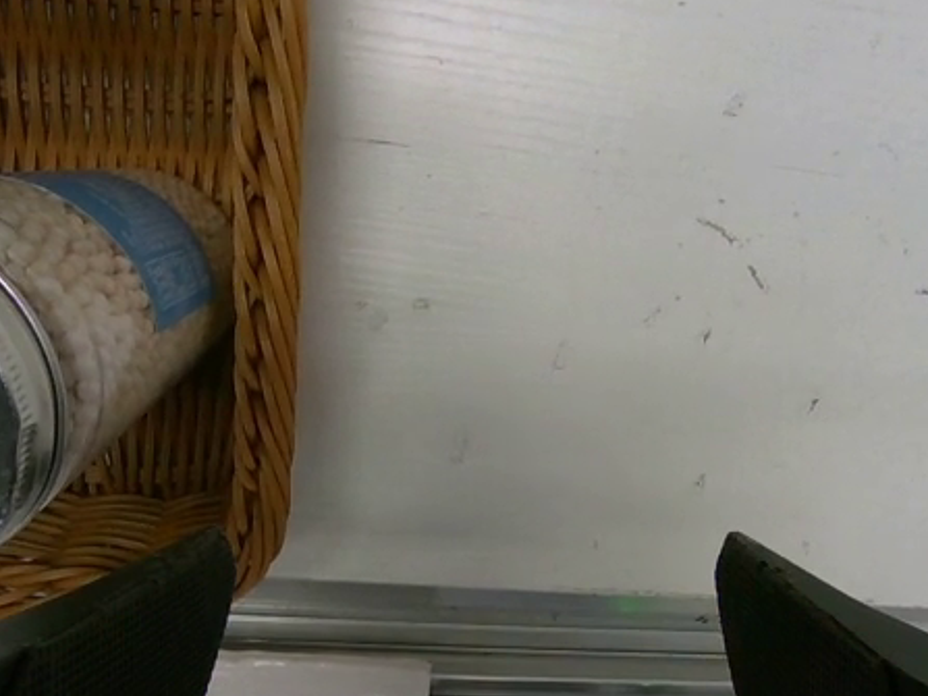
Say whether the wicker tray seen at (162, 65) is less than 10 cm from the pincer tips. no
